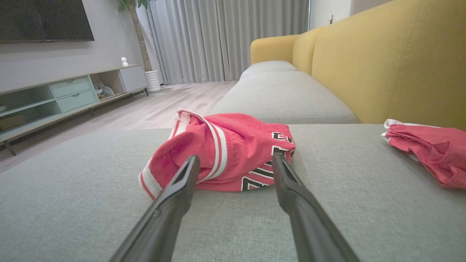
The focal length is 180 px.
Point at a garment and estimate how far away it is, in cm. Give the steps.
Location: (235, 142)
Opposite edges: (153, 155), (293, 142)
Size in pixels = √((293 - 153)² + (155 - 142)²) = 141 px
Actual size ≈ 17.6 cm
Depth = focal length · actual size / size in pixels = 180 · 17.6 / 141 = 22.5 cm
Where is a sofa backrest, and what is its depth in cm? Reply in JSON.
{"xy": [389, 58], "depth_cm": 48.9}
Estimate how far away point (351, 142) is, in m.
0.338
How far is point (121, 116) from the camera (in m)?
2.066
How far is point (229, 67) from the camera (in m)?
3.548
